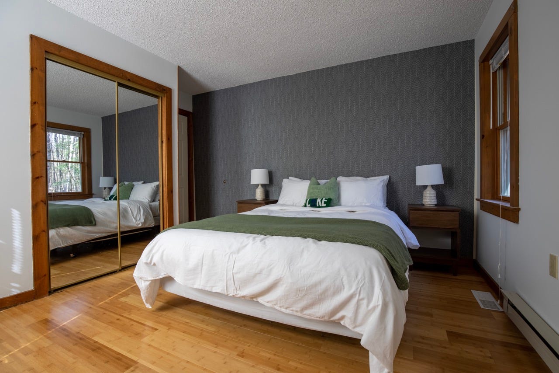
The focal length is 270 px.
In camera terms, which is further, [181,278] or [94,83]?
[94,83]

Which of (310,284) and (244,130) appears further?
(244,130)

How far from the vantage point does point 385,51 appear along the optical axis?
126 inches

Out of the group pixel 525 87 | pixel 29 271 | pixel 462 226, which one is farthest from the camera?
pixel 462 226

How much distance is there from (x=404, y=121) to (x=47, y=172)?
3.65 meters

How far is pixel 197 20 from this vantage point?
257 centimetres

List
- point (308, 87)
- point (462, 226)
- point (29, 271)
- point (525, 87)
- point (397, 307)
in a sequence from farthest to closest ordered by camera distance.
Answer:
point (308, 87) → point (462, 226) → point (29, 271) → point (525, 87) → point (397, 307)

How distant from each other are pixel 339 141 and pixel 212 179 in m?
2.23

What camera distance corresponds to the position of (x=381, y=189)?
3.01m

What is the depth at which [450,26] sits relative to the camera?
269 centimetres

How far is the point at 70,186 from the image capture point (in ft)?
8.08

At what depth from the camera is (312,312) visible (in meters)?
1.36

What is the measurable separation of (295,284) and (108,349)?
1.14 meters

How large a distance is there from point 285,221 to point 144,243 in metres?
1.89

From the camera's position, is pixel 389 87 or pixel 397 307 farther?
pixel 389 87

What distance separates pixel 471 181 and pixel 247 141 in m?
2.98

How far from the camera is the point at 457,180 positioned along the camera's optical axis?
2.99 metres

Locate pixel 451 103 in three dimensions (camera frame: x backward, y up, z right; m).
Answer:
(-3.02, 0.94, 1.94)

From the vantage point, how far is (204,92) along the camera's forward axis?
4.54 meters

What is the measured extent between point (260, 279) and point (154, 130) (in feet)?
8.46

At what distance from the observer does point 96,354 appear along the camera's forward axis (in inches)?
57.9

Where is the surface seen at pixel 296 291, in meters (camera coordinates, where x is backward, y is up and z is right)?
(-1.38, -0.54, 0.09)

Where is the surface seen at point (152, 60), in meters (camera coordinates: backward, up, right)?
(-3.22, 1.52, -1.53)
